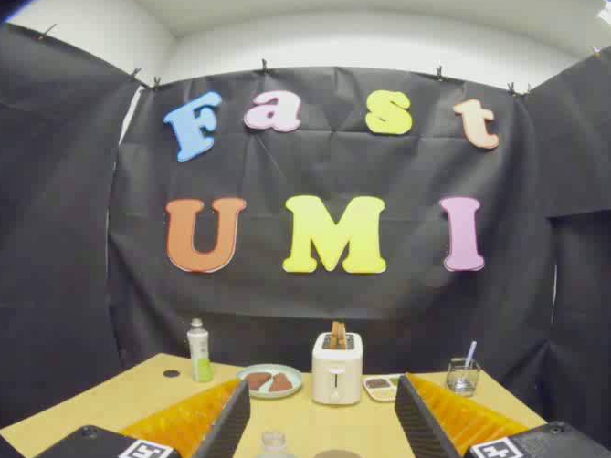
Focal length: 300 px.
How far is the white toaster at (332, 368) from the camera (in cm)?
72.0
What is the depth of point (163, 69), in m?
1.096
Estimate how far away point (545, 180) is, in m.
0.902
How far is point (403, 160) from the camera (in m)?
1.006
